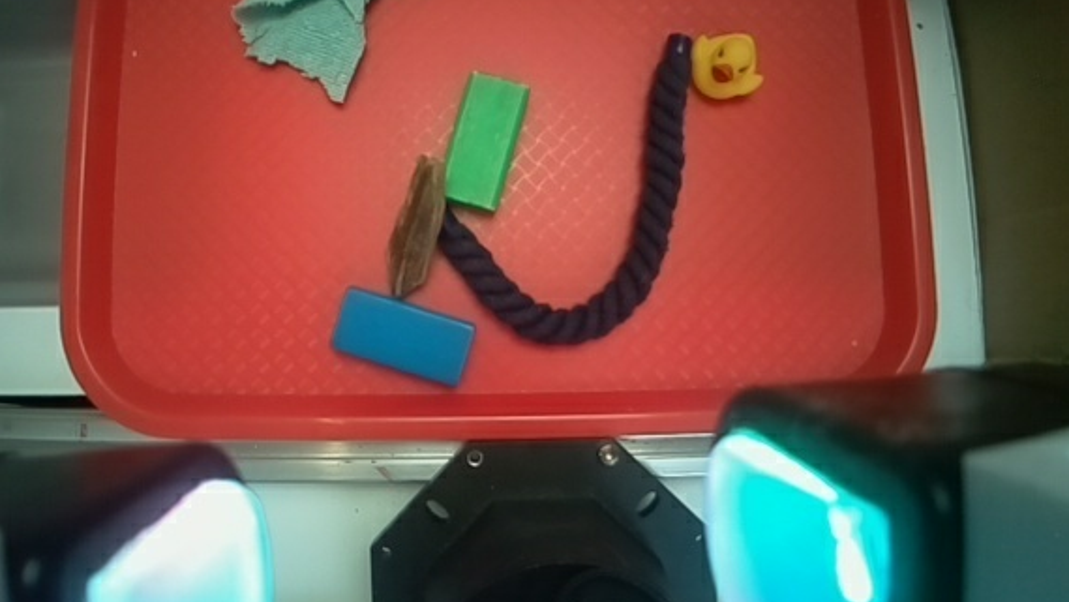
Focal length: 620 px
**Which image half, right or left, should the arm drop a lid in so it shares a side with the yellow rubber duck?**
right

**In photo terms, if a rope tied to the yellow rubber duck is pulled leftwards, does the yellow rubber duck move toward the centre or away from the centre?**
toward the centre

